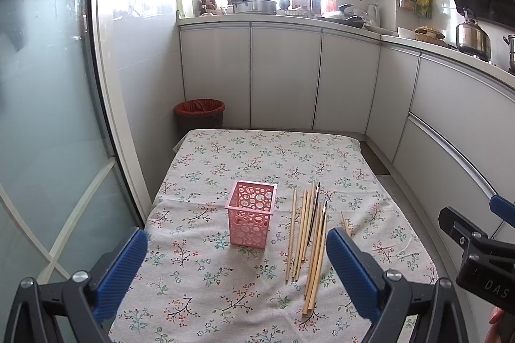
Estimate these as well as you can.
The pink perforated holder located at (252, 224) has a width of 7 centimetres.
The estimate for the length of the pink perforated holder located at (252, 224) is 12 centimetres.
Of the pink perforated holder located at (252, 224) and the thin wooden chopstick located at (293, 210), the camera is farther from the thin wooden chopstick.
The pink perforated holder located at (252, 224) and the thin wooden chopstick located at (293, 210) sit about 14 centimetres from each other.
